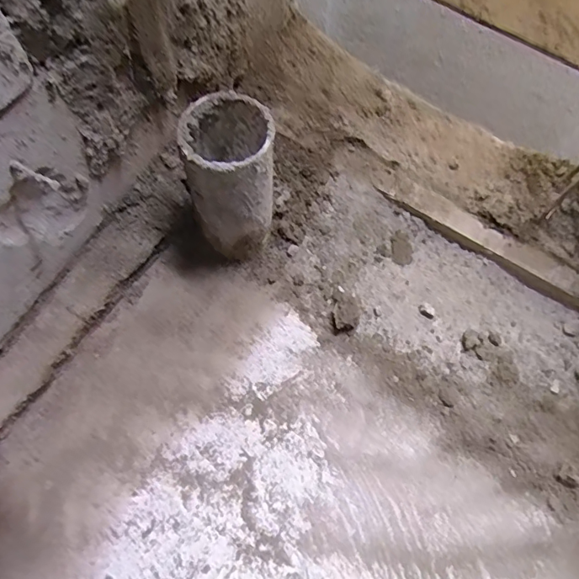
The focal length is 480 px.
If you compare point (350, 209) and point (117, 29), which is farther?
point (350, 209)

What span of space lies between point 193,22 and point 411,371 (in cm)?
44.7

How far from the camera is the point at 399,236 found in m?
0.62

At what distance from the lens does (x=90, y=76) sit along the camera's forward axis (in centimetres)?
39.6

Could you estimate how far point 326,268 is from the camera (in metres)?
0.61

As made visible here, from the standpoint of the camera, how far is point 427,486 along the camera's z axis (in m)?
0.53

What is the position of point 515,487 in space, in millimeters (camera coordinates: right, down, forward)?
(250, 219, 530)

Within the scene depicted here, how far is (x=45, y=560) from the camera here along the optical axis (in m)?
0.49

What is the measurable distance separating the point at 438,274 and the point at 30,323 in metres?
0.49

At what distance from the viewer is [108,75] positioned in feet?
1.35

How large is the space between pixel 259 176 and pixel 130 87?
0.14 m

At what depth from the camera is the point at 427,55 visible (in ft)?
5.51

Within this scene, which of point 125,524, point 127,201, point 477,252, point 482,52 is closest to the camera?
point 125,524

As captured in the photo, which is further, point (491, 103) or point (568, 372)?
point (491, 103)

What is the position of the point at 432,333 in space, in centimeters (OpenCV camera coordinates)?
(17.8, 5.5, 59.4)

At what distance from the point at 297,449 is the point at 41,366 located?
0.30 meters

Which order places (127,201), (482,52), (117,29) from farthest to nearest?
(482,52)
(127,201)
(117,29)

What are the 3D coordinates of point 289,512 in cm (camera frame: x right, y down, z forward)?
(0.0, 24.2, 52.0)

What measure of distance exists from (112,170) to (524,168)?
527 mm

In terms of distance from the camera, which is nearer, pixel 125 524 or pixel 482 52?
pixel 125 524

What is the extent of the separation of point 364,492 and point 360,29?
1.68 m

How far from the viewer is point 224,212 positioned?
497mm

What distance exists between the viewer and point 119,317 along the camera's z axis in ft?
1.91
